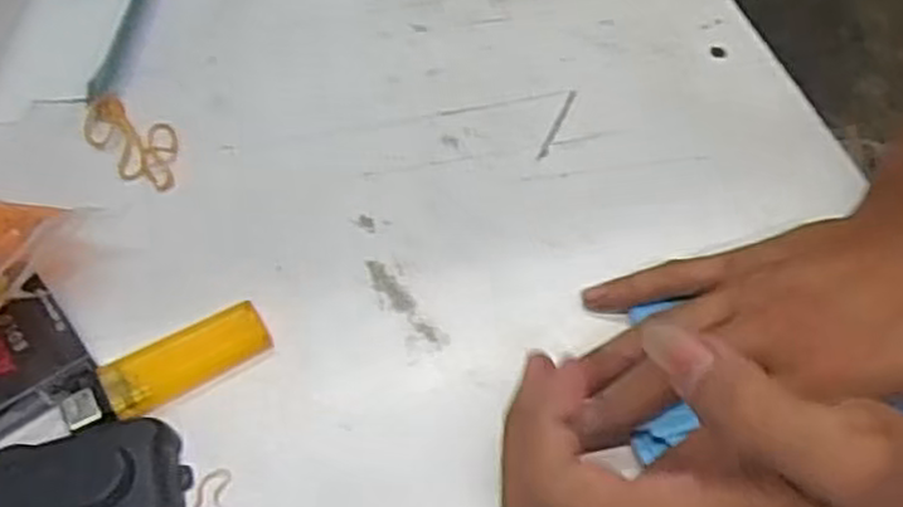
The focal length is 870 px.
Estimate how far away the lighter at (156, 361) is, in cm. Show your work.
Opposite edges: (64, 421), (263, 321)
True span: about 9.0 cm
Apparent span = sqrt((263 - 64)^2 + (421 - 321)^2) = 223 px
Depth = focal length * true span / apparent span = 870 * 9.0 / 223 = 35.1 cm
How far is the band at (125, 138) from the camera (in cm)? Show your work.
Opposite edges: (83, 122), (175, 171)
True span: about 5.1 cm
Apparent span = sqrt((175 - 83)^2 + (171 - 122)^2) = 104 px
Depth = focal length * true span / apparent span = 870 * 5.1 / 104 = 42.7 cm
